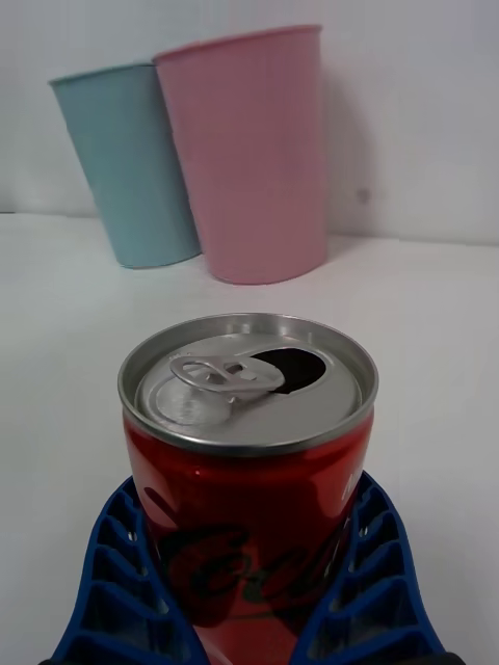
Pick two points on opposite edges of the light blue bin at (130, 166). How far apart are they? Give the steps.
Actual size ~ 21.7 cm
Edges: (101, 71), (154, 267)
Size in pixels = sqrt((154 - 101)**2 + (267 - 71)**2) = 203 px
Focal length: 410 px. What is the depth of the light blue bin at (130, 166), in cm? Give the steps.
Depth = focal length * actual size / size in pixels = 410 * 21.7 / 203 = 43.8 cm
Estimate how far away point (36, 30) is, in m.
0.641
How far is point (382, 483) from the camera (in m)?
0.217
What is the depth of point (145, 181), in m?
0.471
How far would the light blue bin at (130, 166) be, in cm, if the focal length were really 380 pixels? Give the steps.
Depth = focal length * actual size / size in pixels = 380 * 21.7 / 203 = 40.6 cm
